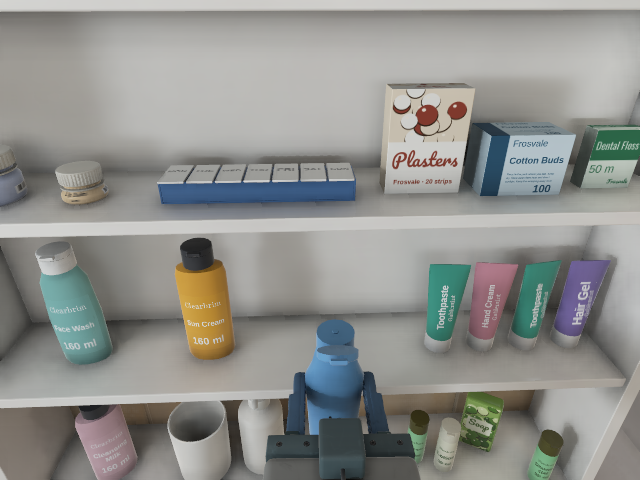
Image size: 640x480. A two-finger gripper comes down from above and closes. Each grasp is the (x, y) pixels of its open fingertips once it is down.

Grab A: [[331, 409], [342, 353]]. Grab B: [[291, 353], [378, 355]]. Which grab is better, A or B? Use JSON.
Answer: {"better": "B", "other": "slips"}

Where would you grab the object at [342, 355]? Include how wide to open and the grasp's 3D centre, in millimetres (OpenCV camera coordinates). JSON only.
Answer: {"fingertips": [[305, 360], [367, 358]], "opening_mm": 54, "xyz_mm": [14, 103, 365]}

